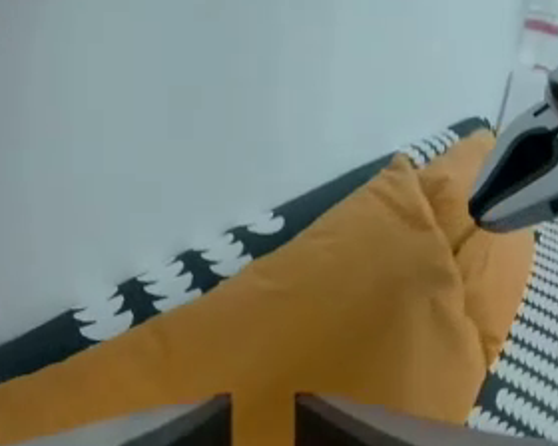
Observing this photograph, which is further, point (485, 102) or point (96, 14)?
point (485, 102)

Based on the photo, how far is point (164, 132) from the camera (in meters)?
0.238

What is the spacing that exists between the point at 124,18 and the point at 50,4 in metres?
0.052

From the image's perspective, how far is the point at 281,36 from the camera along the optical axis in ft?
0.929

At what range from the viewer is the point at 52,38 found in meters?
0.149

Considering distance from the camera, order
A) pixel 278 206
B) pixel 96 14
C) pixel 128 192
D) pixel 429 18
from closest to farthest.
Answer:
pixel 96 14 < pixel 128 192 < pixel 278 206 < pixel 429 18

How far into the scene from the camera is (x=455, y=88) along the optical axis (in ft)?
2.256

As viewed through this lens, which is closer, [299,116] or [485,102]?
[299,116]

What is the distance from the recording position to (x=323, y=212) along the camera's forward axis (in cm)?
39.8

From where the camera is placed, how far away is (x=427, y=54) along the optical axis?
0.528 meters

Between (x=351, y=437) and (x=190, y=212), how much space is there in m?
0.257

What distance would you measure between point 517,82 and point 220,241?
1.735 m

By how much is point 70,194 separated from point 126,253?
0.078 meters

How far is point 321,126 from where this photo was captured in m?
0.388

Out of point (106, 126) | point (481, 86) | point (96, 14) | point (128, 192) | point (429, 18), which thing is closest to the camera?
point (96, 14)

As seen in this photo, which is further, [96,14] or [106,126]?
[106,126]

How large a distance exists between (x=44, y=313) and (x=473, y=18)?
1.021 m

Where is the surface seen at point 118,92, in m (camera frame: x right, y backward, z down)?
(-0.117, -0.197, -0.099)

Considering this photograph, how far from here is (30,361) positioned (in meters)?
0.185

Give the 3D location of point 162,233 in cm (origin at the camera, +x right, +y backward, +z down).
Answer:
(-11.2, -27.7, 1.0)

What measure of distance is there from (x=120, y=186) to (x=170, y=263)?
9.7 cm

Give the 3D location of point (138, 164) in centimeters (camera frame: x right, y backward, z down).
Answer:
(-11.6, -23.3, -5.0)

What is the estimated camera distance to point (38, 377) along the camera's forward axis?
17.9 centimetres
